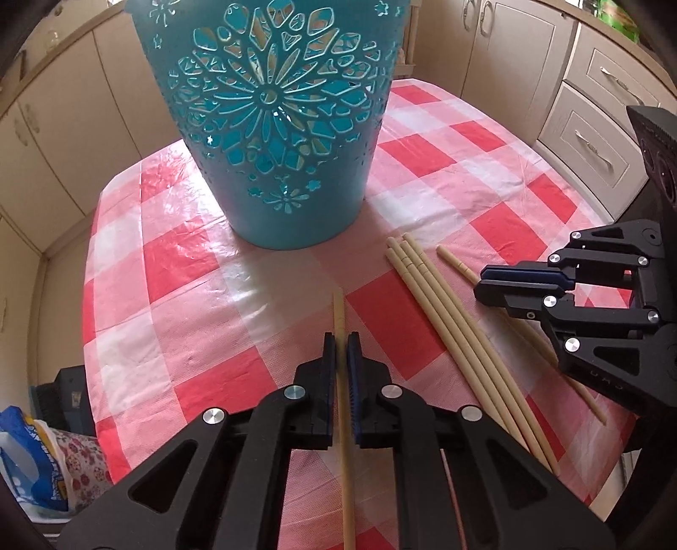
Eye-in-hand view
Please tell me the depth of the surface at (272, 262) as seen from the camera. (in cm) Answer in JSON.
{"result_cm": 15.6}
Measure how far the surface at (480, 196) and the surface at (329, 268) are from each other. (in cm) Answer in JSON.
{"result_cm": 14.5}
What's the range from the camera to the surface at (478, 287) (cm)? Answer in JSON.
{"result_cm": 13.8}
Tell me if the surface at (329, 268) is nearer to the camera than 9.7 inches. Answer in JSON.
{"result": true}
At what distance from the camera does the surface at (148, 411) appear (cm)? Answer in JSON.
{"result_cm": 10.3}
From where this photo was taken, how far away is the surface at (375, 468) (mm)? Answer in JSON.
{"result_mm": 98}
